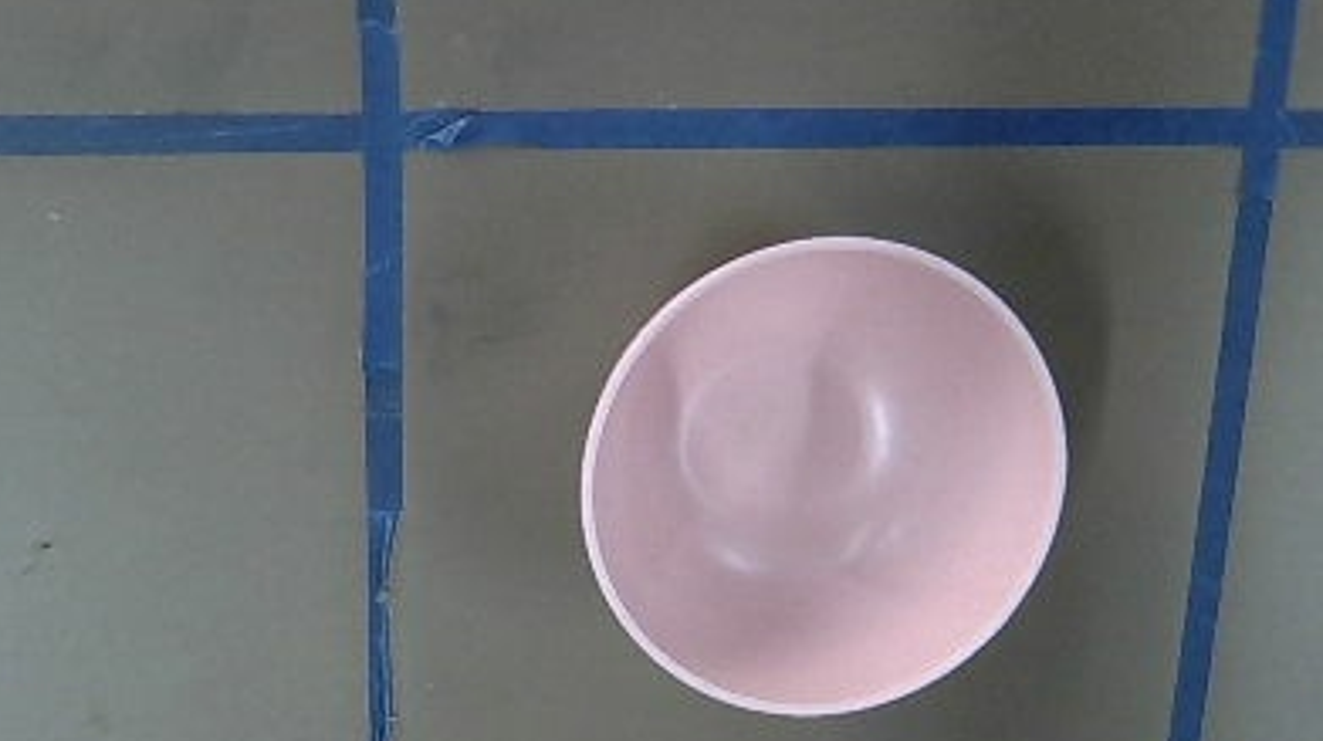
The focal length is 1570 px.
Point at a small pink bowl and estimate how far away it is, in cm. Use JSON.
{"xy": [830, 434], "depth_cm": 42.5}
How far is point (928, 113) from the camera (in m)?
0.411
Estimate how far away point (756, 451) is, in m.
0.426
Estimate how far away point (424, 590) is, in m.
0.437
